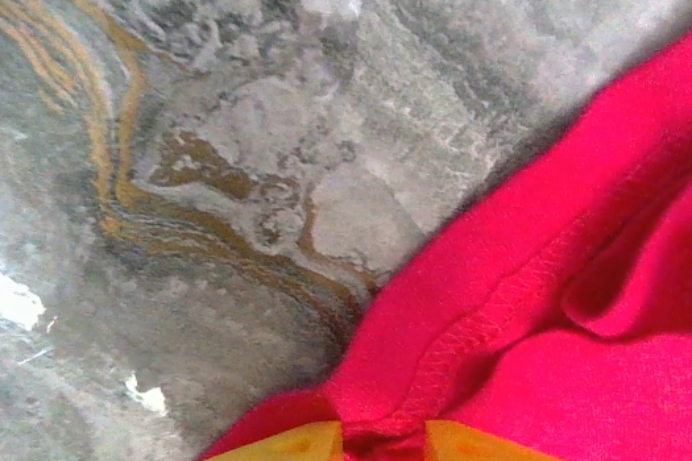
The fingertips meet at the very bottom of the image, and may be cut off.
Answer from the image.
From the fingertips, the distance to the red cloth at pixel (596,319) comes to 4.3 cm.
